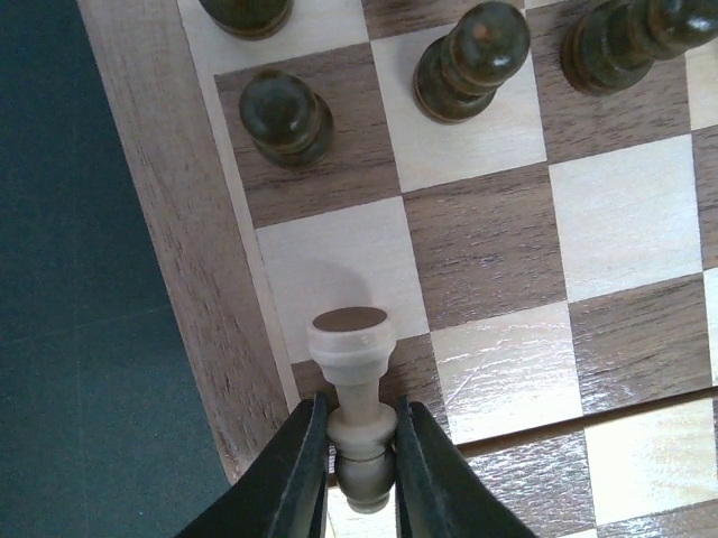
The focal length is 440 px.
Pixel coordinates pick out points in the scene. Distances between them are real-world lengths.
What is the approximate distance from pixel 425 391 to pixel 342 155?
0.05 m

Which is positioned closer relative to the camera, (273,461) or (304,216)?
(273,461)

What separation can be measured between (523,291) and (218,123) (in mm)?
71

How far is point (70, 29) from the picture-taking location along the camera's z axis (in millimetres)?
103

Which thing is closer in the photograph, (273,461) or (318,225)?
(273,461)

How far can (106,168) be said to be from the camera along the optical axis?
109mm

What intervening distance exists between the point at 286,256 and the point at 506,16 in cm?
5.6

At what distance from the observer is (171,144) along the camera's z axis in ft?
0.28

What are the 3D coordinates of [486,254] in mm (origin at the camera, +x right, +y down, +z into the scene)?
(26, -4, 92)

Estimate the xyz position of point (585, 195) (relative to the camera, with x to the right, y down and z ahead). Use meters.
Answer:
(0.046, -0.016, 0.091)

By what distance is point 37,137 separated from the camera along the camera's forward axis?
4.22 inches

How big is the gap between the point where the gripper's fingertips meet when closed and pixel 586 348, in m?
0.05

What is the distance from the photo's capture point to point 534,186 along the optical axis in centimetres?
9.0

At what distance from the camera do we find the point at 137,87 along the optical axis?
0.08 m

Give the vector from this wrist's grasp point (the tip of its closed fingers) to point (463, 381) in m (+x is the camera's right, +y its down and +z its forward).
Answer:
(0.022, -0.009, 0.001)

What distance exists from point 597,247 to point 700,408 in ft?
0.15

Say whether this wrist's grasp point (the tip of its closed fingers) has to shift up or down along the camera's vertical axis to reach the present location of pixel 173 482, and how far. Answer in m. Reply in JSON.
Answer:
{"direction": "down", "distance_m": 0.028}

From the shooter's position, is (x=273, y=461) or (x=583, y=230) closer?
(x=273, y=461)

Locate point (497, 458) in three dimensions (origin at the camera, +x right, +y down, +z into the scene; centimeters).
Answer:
(3.1, 4.3, 10.1)

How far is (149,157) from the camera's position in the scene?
8.6cm

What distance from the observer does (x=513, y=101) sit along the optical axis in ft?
0.28

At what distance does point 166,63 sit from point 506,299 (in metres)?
0.08

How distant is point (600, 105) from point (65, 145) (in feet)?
0.40

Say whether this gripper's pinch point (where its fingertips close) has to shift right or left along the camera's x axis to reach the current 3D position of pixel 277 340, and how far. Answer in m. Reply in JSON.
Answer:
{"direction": "left", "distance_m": 0.018}

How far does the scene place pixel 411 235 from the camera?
9.1 centimetres
